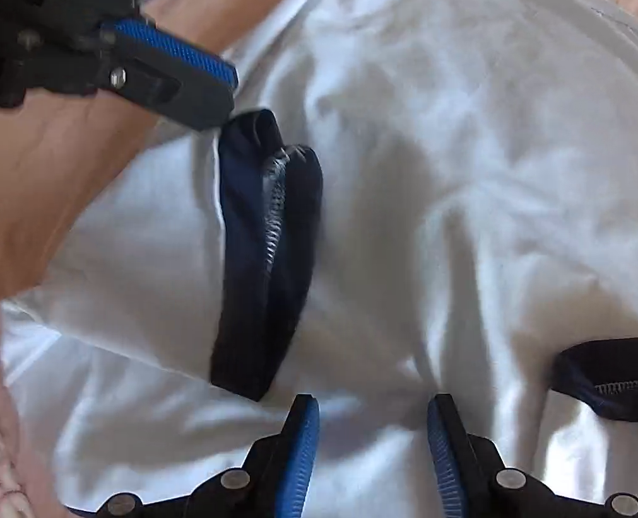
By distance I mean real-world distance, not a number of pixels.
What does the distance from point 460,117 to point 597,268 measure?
0.282ft

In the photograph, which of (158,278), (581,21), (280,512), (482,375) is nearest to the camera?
(280,512)

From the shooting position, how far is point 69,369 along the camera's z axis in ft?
0.454

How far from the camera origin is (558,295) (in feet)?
0.404

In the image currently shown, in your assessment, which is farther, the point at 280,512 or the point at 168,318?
the point at 168,318

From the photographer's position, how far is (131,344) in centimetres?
13.5

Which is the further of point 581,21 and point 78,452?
point 581,21

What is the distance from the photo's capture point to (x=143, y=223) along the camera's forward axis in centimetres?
15.3

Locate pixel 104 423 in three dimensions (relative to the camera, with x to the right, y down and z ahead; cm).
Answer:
(-8.9, 6.2, 12.9)

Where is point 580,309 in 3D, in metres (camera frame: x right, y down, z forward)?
(0.096, 0.017, 0.120)

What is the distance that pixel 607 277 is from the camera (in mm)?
123

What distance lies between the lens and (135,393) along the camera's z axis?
0.434 ft

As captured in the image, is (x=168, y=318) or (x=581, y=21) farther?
(x=581, y=21)

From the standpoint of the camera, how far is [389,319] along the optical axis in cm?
12.9

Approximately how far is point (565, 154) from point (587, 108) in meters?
0.044

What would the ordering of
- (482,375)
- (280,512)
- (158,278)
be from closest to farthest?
(280,512), (482,375), (158,278)

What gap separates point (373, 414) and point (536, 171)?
0.386 ft

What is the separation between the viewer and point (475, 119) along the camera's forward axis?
0.152 m

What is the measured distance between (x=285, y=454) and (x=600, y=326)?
0.396 feet

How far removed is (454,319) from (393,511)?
0.069 meters

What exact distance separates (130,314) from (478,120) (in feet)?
0.533

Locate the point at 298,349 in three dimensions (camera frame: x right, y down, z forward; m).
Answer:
(-0.007, 0.031, 0.130)

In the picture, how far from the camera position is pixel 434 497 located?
108mm
